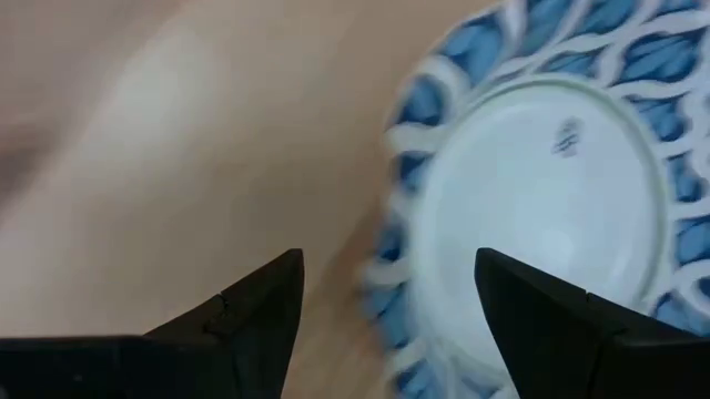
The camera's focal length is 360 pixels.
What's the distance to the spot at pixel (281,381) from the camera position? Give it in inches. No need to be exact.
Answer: I'd estimate 3 inches.
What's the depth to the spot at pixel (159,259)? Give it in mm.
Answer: Roughly 122 millimeters from the viewpoint.
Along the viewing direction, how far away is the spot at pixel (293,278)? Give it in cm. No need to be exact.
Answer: Its depth is about 9 centimeters.
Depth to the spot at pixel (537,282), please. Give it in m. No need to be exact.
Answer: About 0.08 meters from the camera.
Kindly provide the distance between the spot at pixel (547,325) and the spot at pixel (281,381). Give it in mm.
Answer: Around 61 millimeters.
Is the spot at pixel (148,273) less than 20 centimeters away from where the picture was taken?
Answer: Yep.
